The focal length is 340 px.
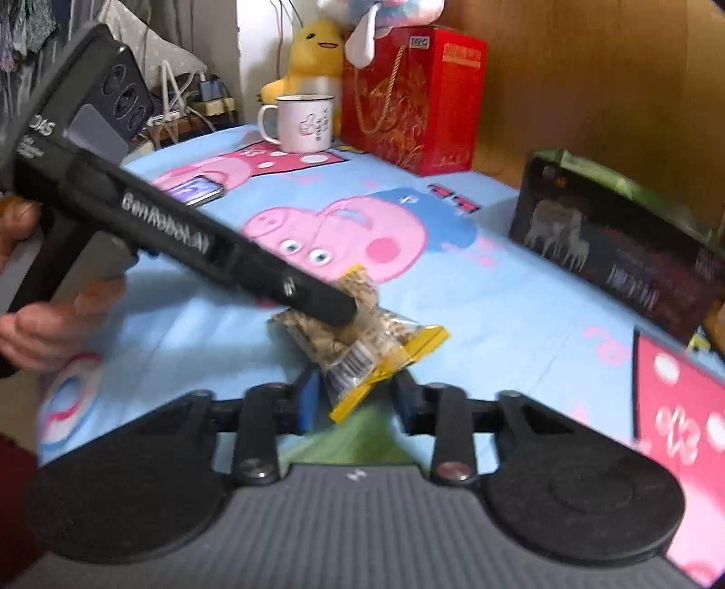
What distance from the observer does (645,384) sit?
0.162 metres

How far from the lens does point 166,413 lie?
72 mm

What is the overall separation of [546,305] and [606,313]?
5.6cm

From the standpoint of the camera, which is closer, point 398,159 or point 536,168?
point 536,168

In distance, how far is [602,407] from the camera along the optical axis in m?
0.156

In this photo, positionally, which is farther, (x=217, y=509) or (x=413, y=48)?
(x=413, y=48)

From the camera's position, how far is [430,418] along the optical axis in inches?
3.85

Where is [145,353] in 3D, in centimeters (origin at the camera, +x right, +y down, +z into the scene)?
(-13.8, 3.5, 17.9)

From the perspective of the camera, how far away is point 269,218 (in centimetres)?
31.9

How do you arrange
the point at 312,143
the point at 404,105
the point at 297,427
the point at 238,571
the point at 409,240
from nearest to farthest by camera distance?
the point at 238,571 < the point at 297,427 < the point at 409,240 < the point at 404,105 < the point at 312,143

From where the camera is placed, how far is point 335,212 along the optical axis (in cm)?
32.9

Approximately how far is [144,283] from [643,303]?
0.395m

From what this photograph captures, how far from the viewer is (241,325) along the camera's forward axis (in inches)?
8.06

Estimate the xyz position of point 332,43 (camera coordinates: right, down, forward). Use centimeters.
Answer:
(-4.8, -38.7, 40.5)

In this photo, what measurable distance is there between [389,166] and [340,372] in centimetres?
35.6

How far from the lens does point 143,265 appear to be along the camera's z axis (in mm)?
248

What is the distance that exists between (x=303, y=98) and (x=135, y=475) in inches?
19.85
